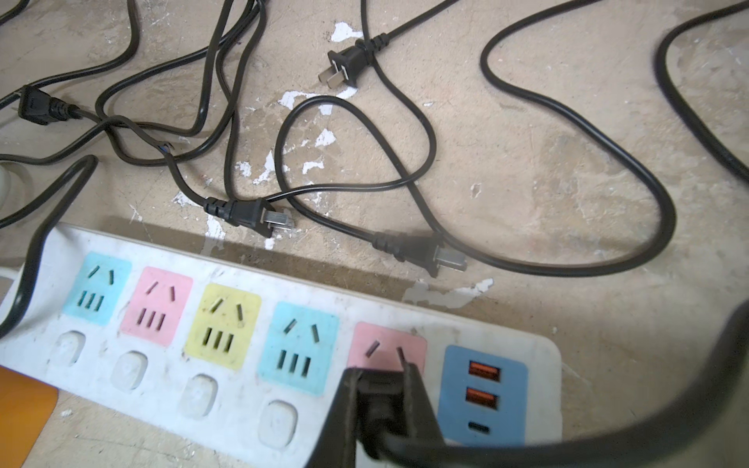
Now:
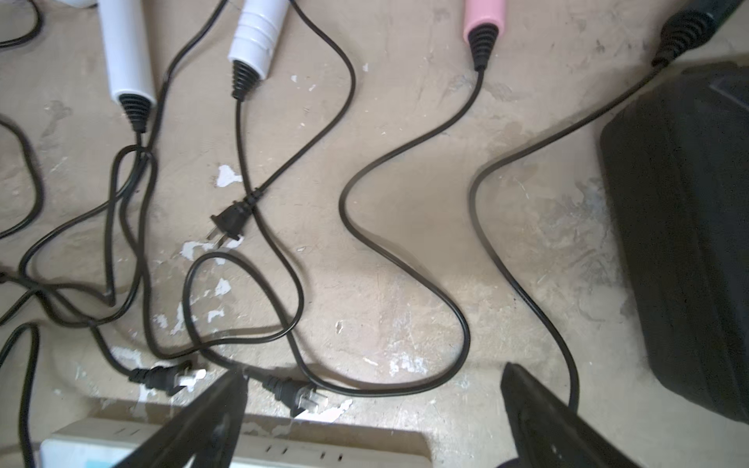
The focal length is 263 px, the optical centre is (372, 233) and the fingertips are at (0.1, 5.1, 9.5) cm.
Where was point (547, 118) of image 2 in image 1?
out of view
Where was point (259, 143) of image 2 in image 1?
[384, 4]
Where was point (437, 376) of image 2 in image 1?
[625, 259]
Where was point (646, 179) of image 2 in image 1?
out of view
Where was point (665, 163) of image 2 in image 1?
out of view
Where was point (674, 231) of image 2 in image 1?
out of view
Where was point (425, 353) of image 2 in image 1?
[602, 231]
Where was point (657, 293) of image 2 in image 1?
out of view
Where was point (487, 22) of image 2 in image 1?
out of view
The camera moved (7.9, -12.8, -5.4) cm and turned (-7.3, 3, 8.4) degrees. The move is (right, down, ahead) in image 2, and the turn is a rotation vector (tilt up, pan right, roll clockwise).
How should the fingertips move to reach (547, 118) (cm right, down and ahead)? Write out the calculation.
Match in image 1: out of view, so can't triangulate
Estimated depth ≈ 22.5 cm
Right of the camera ≈ 15.0 cm
Down from the camera ≈ -9.2 cm
Offset = (right, down, depth) - fingertips = (15.0, -9.2, 22.5) - (0.1, 5.1, 9.5) = (14.9, -14.3, 13.0) cm
Would closing now pinch that exact spot? no
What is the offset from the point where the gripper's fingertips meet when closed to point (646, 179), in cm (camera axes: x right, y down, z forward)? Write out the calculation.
Match in image 1: out of view, so can't triangulate
Estimated depth ≈ 17.4 cm
Right of the camera ≈ 18.2 cm
Down from the camera ≈ -3.3 cm
Offset = (right, down, depth) - fingertips = (18.2, -3.3, 17.4) - (0.1, 5.1, 9.5) = (18.1, -8.4, 7.9) cm
Would closing now pinch that exact spot? no
